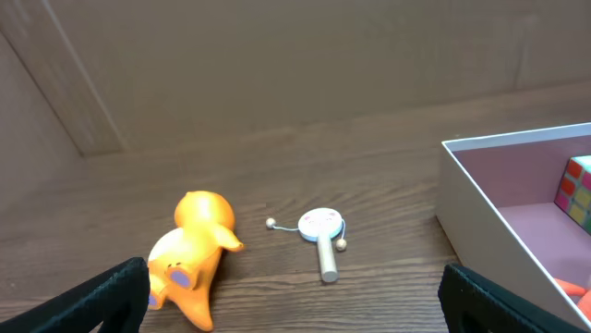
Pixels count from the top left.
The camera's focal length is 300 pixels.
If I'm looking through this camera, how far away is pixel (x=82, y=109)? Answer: Around 60.1 centimetres.
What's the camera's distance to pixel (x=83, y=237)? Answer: Around 41.4 centimetres.
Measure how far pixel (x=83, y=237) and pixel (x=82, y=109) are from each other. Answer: Around 31.5 centimetres.
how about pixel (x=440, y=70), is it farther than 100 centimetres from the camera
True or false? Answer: False.
